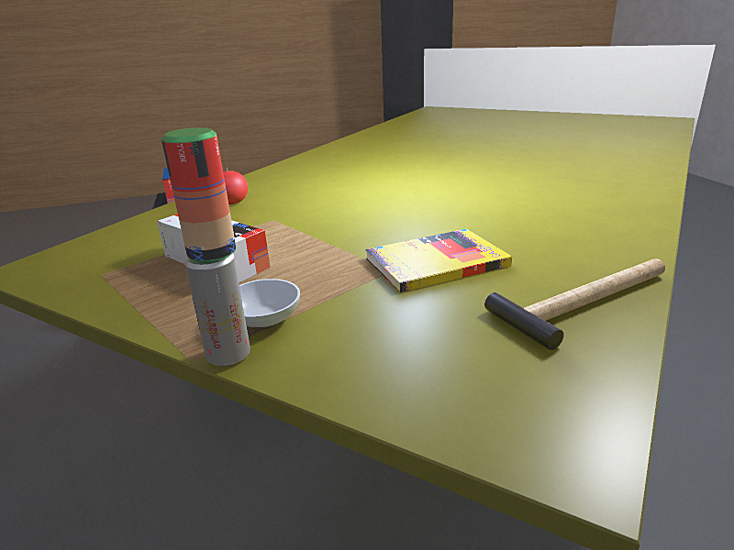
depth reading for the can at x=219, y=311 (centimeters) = 57.3
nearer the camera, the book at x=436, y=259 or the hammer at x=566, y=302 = hammer
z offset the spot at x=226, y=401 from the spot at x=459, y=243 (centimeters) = 77.2
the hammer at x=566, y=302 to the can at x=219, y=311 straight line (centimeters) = 43.3
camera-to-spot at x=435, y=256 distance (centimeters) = 82.2
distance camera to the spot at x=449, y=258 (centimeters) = 81.1
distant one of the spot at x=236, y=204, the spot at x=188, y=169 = spot at x=236, y=204
